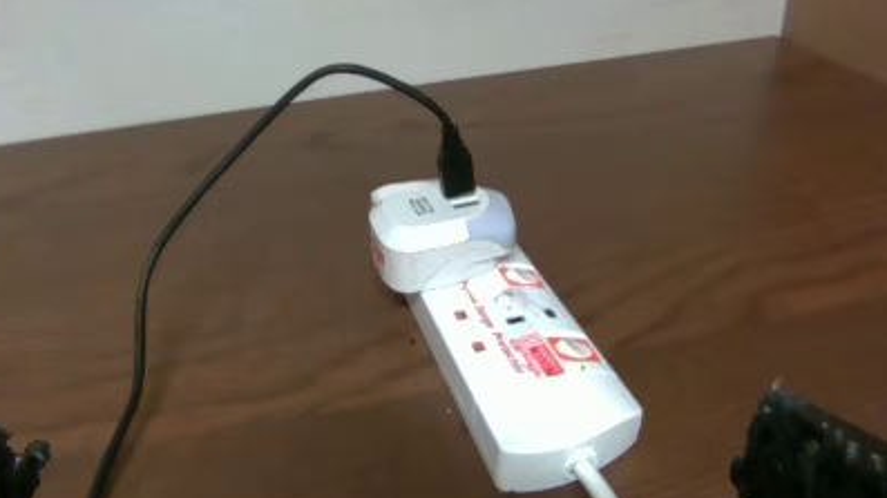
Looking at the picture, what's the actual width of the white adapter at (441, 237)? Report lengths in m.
roughly 0.070 meters
